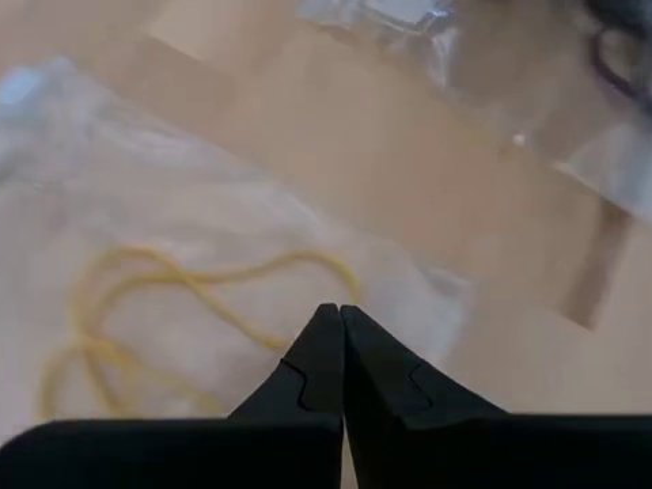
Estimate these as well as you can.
Operator: Is point column 417, row 201 in front of point column 344, row 340, as seen from the camera?
Robot: no
Operator: Is point column 196, row 106 in front of point column 645, row 26, as seen from the camera?
Robot: yes
Operator: Looking at this photo, what's the depth of point column 82, row 78? Reply in plain English.
Robot: I'd say 142 mm.
Operator: Need to know the nearer one: point column 647, row 226 or point column 598, row 390. Reply in plain English.
Robot: Point column 598, row 390 is in front.
Operator: Say how far point column 344, row 340 is from point column 82, row 78. Reply in plain English.
Robot: The distance is about 126 mm.
